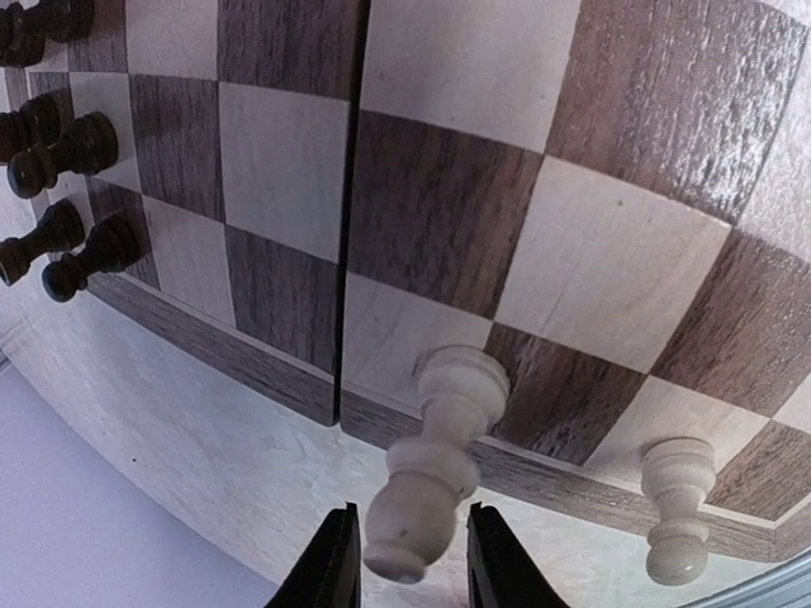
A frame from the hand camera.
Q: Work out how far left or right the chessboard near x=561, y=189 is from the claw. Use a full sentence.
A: The left/right gap between the gripper fingers and the chessboard near x=561, y=189 measures 0.021 meters to the right.
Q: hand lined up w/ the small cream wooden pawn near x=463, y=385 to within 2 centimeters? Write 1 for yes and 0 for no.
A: 0
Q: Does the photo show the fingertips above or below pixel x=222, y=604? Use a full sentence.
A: In the photo, the fingertips are above pixel x=222, y=604.
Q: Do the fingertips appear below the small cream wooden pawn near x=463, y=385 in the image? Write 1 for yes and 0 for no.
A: 1.
